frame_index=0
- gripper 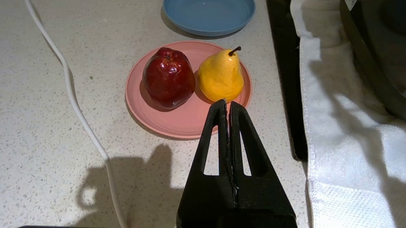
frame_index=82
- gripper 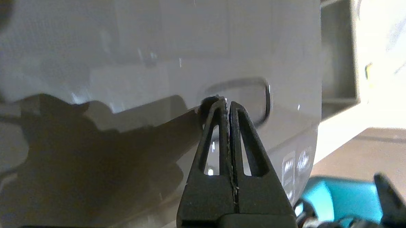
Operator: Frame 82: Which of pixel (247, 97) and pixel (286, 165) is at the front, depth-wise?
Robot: Pixel (247, 97)
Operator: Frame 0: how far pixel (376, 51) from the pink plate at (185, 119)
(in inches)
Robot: Approximately 11.9 inches
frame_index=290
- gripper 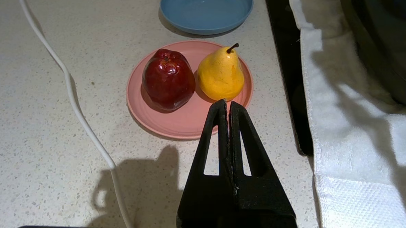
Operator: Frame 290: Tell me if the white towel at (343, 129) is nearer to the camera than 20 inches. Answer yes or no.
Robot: Yes
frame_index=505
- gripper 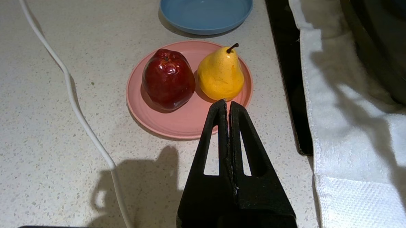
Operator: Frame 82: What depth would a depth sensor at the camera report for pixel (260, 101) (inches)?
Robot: Approximately 7.0 inches
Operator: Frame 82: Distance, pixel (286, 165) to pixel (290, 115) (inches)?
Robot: Approximately 1.8 inches
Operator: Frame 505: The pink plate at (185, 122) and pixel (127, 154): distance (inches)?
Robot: Approximately 3.8 inches
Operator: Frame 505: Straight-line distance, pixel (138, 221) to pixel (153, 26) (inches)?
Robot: Approximately 15.1 inches
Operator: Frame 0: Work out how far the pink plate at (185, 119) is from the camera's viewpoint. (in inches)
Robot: Approximately 13.7 inches
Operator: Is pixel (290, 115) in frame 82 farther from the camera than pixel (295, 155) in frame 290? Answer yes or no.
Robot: No
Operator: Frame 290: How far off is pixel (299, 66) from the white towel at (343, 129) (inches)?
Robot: Approximately 5.3 inches
